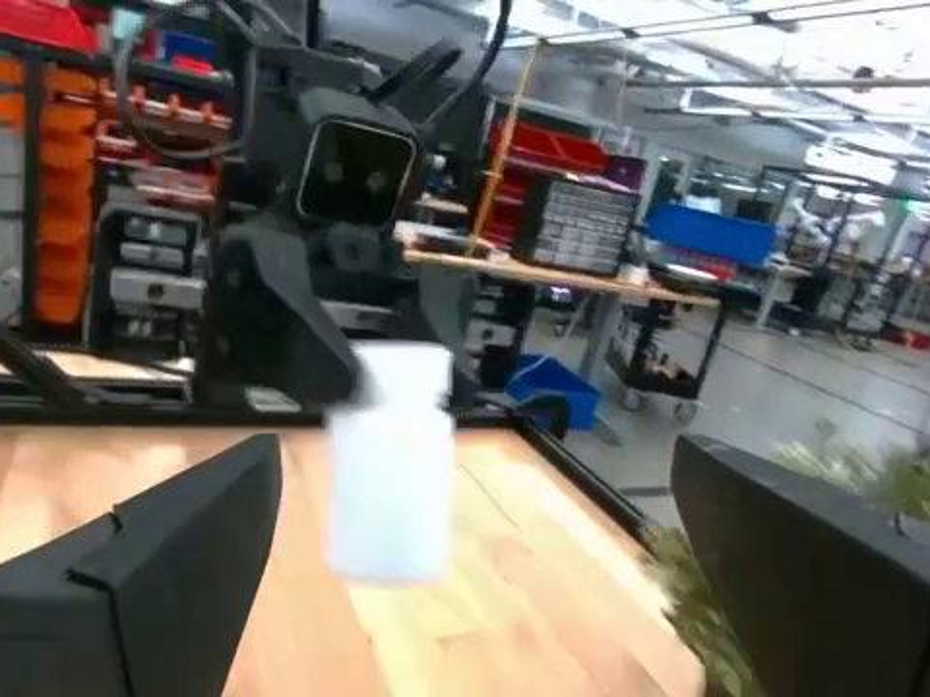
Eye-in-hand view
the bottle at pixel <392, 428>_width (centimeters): 3.8
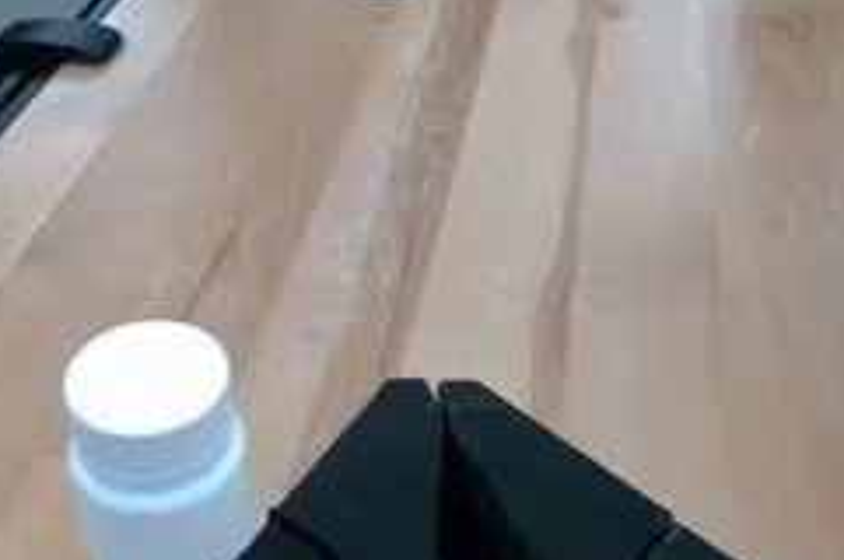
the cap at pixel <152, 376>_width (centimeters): 3.4
